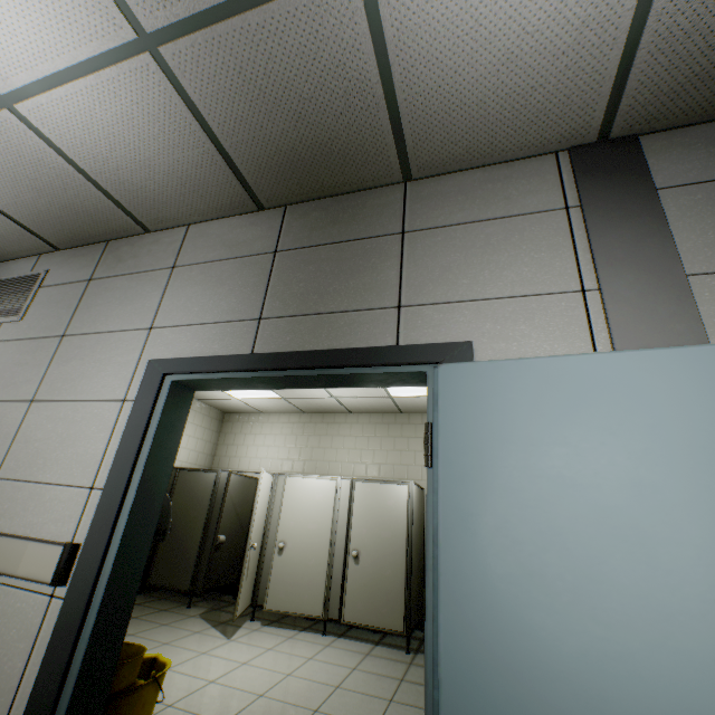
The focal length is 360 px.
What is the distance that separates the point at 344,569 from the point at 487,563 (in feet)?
14.3

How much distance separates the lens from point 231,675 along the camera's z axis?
331 cm

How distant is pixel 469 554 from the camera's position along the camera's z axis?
119 cm

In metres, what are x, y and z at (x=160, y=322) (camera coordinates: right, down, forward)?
(-1.28, -0.23, 2.31)

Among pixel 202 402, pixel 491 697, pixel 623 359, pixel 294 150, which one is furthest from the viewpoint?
pixel 202 402

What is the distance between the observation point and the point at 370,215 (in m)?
2.14

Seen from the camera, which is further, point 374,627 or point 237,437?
point 237,437

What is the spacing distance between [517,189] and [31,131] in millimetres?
2761

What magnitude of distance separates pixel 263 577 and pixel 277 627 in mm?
646

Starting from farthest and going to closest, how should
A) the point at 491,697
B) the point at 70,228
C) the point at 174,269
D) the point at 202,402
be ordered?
the point at 202,402, the point at 70,228, the point at 174,269, the point at 491,697

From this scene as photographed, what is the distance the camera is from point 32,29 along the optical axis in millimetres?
1600

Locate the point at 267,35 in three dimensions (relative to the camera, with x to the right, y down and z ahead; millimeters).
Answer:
(-388, -1391, 1543)

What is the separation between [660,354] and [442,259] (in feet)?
3.28

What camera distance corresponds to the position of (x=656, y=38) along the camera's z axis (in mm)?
1439

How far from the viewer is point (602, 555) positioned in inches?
41.9

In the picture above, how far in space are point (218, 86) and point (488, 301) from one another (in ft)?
5.50

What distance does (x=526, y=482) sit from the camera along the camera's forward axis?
1.22 metres

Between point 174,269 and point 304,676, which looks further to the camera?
point 304,676

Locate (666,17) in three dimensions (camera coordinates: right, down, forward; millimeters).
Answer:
(1191, -1312, 1379)

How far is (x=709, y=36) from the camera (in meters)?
1.42

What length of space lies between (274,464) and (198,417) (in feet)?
5.94

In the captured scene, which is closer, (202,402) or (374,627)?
(374,627)

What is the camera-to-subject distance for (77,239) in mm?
2912
